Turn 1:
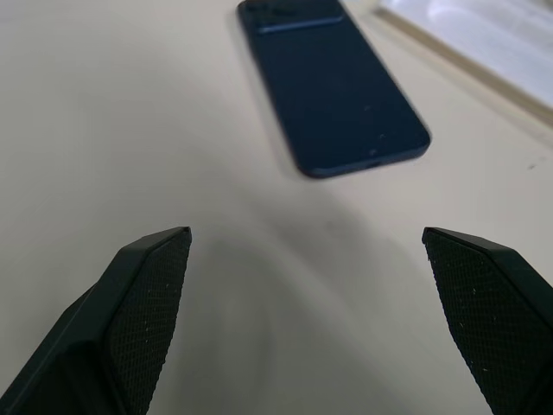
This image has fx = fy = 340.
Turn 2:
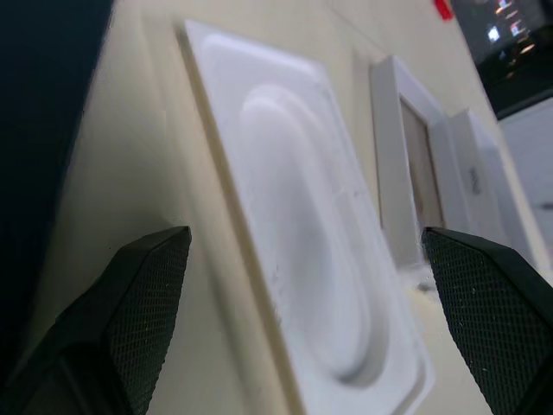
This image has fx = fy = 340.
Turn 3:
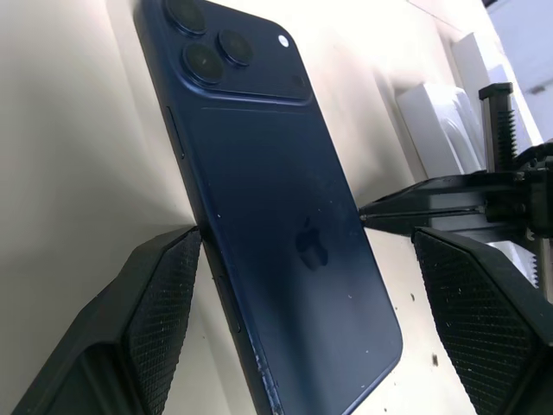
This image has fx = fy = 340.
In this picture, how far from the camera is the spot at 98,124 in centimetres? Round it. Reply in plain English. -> Looking through the camera, the spot at 98,124 is about 10 cm away.
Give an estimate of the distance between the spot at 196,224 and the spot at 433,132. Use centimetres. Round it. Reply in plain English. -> The straight-line distance between the spot at 196,224 and the spot at 433,132 is 18 cm.
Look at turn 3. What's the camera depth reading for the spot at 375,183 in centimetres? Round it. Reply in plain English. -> Seen from the camera, the spot at 375,183 lies at a depth of 18 cm.
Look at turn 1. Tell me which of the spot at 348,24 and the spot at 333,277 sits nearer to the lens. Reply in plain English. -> Between the spot at 333,277 and the spot at 348,24, the nearer to the camera turns out to be the spot at 333,277.
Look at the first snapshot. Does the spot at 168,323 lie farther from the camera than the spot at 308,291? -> nope
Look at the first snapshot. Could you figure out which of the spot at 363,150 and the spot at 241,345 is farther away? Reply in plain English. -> Comparing how far the spot at 363,150 and the spot at 241,345 are from the camera, the farther is the spot at 363,150.
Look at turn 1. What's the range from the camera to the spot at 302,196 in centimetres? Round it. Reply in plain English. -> Along the camera's viewing axis, the spot at 302,196 is 16 cm out.
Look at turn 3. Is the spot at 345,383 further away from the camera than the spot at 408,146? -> nope
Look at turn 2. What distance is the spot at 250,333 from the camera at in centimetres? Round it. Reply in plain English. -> Along the camera's viewing axis, the spot at 250,333 is 11 cm out.
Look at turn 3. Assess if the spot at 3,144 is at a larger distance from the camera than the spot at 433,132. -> nope
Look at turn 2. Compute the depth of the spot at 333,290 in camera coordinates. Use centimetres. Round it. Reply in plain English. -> The distance between the lens and the spot at 333,290 is 15 cm.
